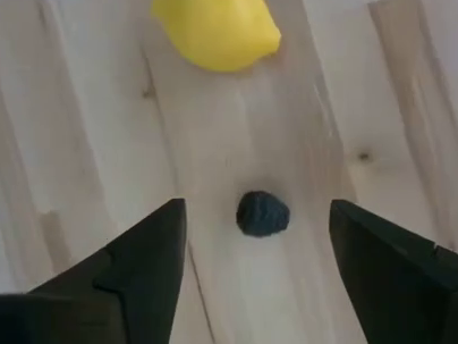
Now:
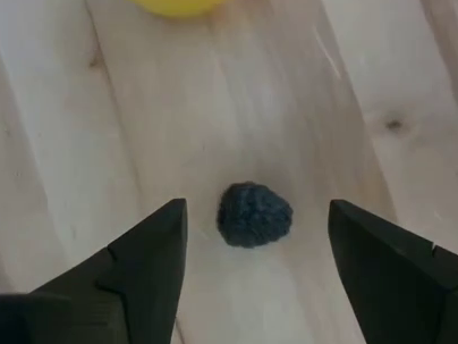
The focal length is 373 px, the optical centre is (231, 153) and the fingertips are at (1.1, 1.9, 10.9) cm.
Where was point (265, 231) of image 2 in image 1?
[271, 226]
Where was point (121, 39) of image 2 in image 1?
[170, 80]
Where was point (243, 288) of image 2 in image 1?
[252, 267]
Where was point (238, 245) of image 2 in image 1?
[251, 236]
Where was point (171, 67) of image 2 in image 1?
[207, 104]
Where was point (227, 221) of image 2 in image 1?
[244, 218]
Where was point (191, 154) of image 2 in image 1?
[217, 167]
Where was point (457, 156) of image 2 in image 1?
[405, 181]
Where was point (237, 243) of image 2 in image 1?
[250, 234]
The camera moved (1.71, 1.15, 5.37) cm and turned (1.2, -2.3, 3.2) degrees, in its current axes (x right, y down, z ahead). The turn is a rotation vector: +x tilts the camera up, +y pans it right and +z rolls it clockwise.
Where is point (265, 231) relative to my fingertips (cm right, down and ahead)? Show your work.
Match in image 1: (271, 226)
Lens distortion: small
With the camera's turn undone = (271, 226) rotated by (-1.2, 2.3, -3.2) degrees = (291, 232)
Shift in x = 291 - 265 = 26 px
Pixels from centre = 291 - 231 = 60 px
Depth = (focal length * move right - pixels from centre * move ahead) / shift = (373 * 1.71 - 60 * 5.37) / 26 = (637.83 - 322.2) / 26 = 315.63 / 26 = 12.1 cm
Right of the camera = (x - centre x) * depth / focal length = (265 - 231) * 12.1 / 373 = 1.1 cm
Down from the camera = (y - centre y) * depth / focal length = (231 - 153) * 12.1 / 373 = 2.5 cm
Offset = (right, down, depth) - fingertips = (1.1, 2.5, 12.1) - (1.1, 1.9, 10.9) = (0.0, 0.6, 1.2) cm
Between the fingers? maybe
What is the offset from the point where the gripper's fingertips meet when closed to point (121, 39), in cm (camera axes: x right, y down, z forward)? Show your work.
Match in image 1: (170, 80)
Lens distortion: small
With the camera's turn undone = (170, 80) rotated by (-1.2, 2.3, -3.2) degrees = (182, 92)
Shift in x = 182 - 121 = 61 px
Pixels from centre = 182 - 231 = -49 px
Depth = (focal length * move right - pixels from centre * move ahead) / shift = (373 * 1.71 - (-49) * 5.37) / 61 = (637.83 - (-263.13)) / 61 = 900.96 / 61 = 14.8 cm
Right of the camera = (x - centre x) * depth / focal length = (121 - 231) * 14.8 / 373 = -4.4 cm
Down from the camera = (y - centre y) * depth / focal length = (39 - 153) * 14.8 / 373 = -4.5 cm
Offset = (right, down, depth) - fingertips = (-4.4, -4.5, 14.8) - (1.1, 1.9, 10.9) = (-5.5, -6.4, 3.9) cm
Between the fingers? no
